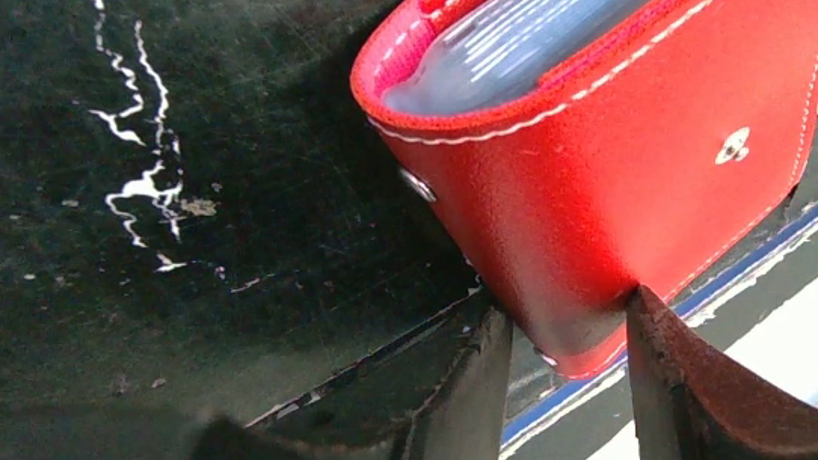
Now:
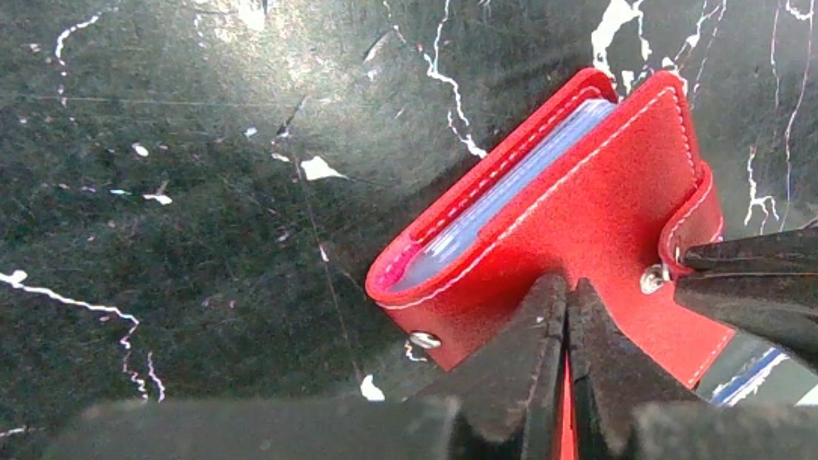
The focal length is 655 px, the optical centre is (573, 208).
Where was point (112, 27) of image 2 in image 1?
out of view
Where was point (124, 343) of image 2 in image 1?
out of view
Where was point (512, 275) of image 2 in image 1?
moved
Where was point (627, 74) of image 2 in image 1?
out of view
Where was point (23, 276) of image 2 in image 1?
out of view
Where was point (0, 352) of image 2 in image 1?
out of view
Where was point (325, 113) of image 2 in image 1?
out of view
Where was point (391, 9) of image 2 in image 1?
out of view
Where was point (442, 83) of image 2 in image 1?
out of view
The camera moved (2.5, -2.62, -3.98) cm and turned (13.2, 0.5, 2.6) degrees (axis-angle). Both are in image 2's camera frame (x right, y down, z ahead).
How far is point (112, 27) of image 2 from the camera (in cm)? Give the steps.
In image 1: out of view, so can't triangulate
Estimated depth: about 9.0 cm
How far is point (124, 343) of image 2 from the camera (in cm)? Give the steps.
In image 1: out of view, so can't triangulate
Estimated depth: about 10.8 cm
